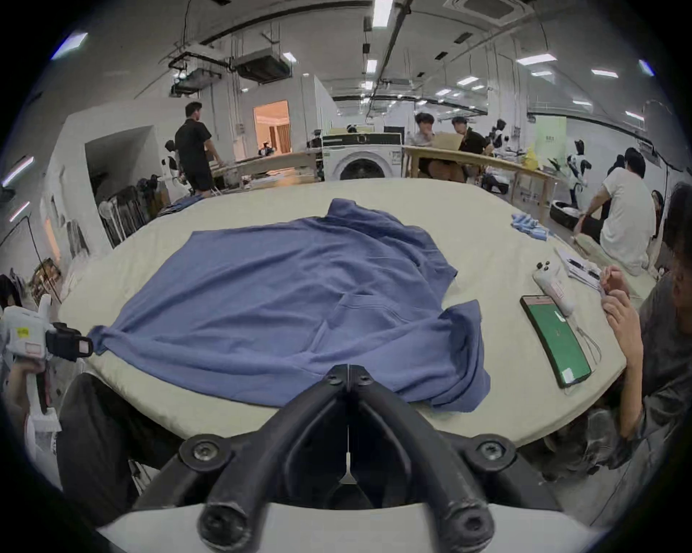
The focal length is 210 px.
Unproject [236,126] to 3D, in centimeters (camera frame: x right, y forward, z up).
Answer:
(-320.0, 440.0, 437.6)

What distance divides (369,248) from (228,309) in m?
0.257

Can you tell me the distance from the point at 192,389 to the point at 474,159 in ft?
6.254

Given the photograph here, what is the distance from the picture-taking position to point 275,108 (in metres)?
4.572

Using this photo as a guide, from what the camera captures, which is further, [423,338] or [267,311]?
[267,311]

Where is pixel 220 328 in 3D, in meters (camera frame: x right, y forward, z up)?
(-0.167, 0.237, -0.070)

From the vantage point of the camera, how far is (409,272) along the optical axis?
29.7cm

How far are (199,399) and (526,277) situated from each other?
537 mm

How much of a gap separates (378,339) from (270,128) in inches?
275.44

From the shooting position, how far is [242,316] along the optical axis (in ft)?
0.832

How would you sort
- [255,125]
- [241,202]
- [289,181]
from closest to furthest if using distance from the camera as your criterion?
[241,202], [289,181], [255,125]

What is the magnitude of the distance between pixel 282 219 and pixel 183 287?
337 millimetres

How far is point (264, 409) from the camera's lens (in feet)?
0.535

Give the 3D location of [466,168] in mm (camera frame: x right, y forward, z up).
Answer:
(1315, 1797, 1175)

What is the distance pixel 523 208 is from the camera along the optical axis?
251.0 cm

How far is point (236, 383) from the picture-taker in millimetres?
181

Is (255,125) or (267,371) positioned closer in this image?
(267,371)

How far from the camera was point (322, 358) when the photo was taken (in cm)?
20.1

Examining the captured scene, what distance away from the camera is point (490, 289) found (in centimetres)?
27.8

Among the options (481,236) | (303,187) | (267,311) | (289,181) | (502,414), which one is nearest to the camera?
(502,414)

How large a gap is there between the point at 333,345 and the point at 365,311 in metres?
0.058

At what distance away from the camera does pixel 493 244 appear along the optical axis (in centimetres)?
39.8
